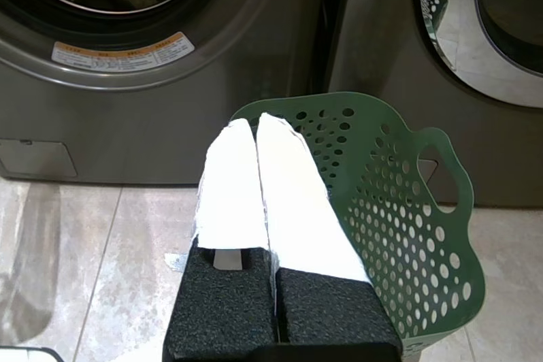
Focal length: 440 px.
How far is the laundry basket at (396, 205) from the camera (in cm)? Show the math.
True size ≈ 38.1 cm
Opposite edges: (316, 94), (475, 314)
Apparent size = √((475 - 316)² + (314 - 94)²) = 271 px
Distance = focal length × true size / apparent size = 440 × 38.1 / 271 = 61.9 cm
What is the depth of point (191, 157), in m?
0.907
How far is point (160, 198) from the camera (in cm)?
96.9
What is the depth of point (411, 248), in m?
0.662
